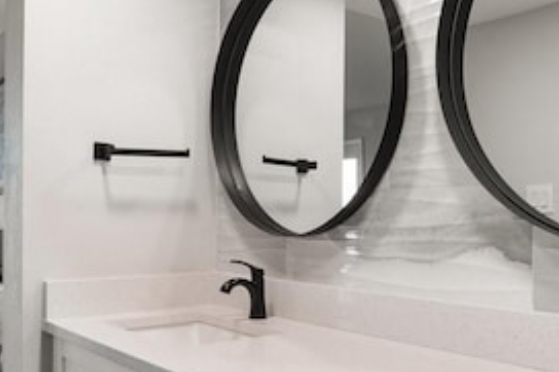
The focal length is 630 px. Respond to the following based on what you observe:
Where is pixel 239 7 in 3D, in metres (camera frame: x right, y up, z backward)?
(-0.13, 0.57, -2.08)

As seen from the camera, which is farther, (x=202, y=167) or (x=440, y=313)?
(x=202, y=167)

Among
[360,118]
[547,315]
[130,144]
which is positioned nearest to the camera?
[547,315]

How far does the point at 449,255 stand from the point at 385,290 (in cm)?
22

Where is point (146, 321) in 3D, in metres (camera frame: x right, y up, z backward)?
(-0.39, -0.40, -1.83)

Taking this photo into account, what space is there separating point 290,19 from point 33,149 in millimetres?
848

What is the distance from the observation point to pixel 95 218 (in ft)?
6.29

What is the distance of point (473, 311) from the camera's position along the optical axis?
1.39m

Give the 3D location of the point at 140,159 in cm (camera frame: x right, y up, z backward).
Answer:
(-44, 8, -202)

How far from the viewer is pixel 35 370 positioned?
1.78 m

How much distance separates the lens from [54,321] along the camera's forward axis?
1.76 meters

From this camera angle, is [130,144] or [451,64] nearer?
[451,64]

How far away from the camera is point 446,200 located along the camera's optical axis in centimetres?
150

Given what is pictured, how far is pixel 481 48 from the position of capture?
1408 millimetres

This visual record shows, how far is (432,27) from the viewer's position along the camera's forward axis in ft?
5.03

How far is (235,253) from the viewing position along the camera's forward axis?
6.94ft

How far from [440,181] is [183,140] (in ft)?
3.11

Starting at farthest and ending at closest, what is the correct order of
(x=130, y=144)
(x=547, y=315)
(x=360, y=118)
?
(x=130, y=144) → (x=360, y=118) → (x=547, y=315)

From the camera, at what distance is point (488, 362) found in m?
1.34

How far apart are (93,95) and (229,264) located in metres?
0.70

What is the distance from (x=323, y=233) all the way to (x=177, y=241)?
0.56 meters

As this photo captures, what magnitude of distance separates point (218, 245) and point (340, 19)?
867 millimetres

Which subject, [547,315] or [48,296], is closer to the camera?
[547,315]
